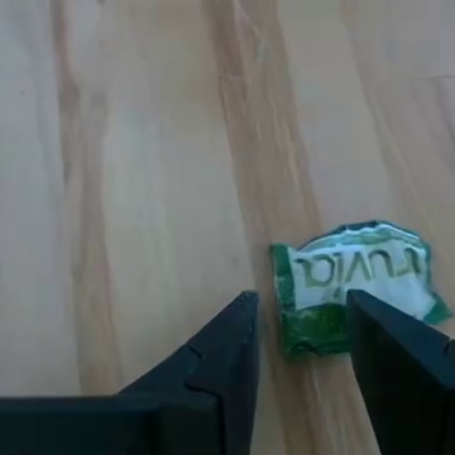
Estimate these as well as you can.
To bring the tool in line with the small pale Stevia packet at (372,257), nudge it right.
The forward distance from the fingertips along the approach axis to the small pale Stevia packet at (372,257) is 0.6 cm.
